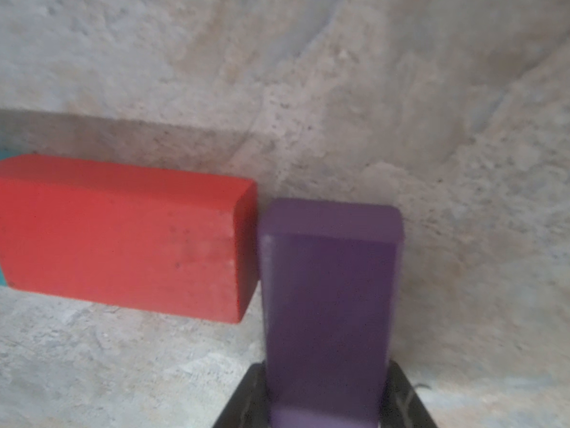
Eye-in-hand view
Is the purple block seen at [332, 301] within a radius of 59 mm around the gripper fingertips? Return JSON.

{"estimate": true}

